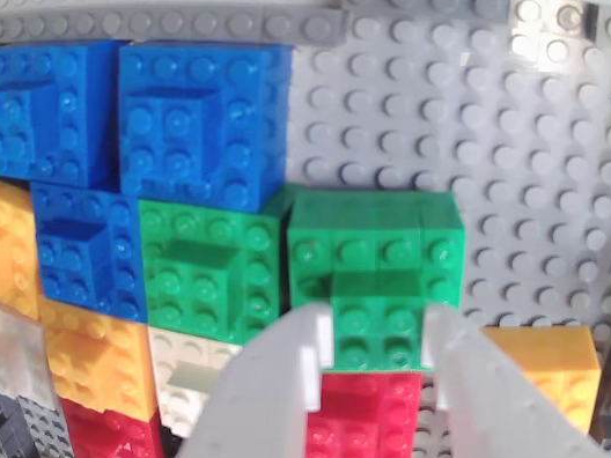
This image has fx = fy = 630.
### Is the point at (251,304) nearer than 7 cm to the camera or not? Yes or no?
No.

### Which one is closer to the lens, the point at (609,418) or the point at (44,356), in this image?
The point at (609,418).

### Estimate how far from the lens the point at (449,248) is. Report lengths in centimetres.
11 cm.

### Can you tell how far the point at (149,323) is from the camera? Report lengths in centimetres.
13 cm.

